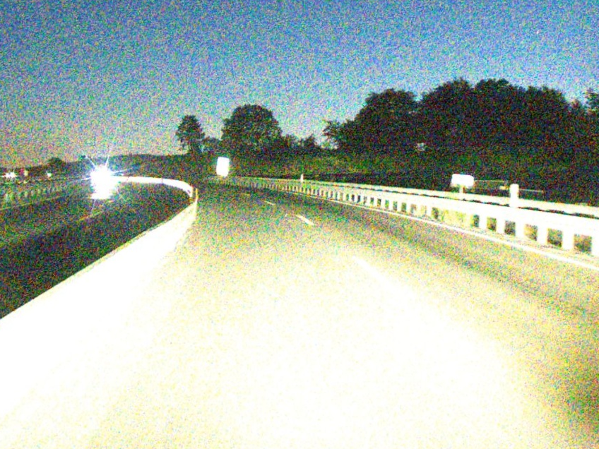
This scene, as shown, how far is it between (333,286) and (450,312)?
2800mm

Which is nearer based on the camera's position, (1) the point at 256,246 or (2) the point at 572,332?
(2) the point at 572,332

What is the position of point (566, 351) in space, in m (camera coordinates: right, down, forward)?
(2.30, 1.04, 9.86)

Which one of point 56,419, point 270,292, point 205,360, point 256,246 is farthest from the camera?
point 256,246

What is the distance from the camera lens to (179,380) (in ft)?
27.5

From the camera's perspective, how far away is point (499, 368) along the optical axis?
8900 millimetres

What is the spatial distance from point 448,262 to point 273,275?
3862mm

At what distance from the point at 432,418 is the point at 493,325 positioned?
4617mm

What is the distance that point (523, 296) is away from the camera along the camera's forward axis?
13844 mm

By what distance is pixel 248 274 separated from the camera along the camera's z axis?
16047mm

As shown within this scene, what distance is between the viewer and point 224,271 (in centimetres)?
1671

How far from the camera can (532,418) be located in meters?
7.09

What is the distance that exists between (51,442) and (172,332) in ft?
14.2

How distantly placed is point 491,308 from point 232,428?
648 centimetres

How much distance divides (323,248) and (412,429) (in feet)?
49.1

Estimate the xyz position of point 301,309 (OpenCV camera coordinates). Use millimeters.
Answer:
(25, 875, 12429)

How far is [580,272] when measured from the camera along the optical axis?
1725 cm

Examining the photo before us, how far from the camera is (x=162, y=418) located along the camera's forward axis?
693 cm

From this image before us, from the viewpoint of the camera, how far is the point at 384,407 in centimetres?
733

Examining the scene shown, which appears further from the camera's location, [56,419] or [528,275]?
[528,275]

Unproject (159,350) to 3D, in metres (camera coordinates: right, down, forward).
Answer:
(-1.15, 0.99, 9.48)

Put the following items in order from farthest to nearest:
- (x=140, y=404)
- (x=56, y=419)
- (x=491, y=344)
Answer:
(x=491, y=344)
(x=140, y=404)
(x=56, y=419)

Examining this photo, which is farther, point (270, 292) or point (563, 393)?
point (270, 292)
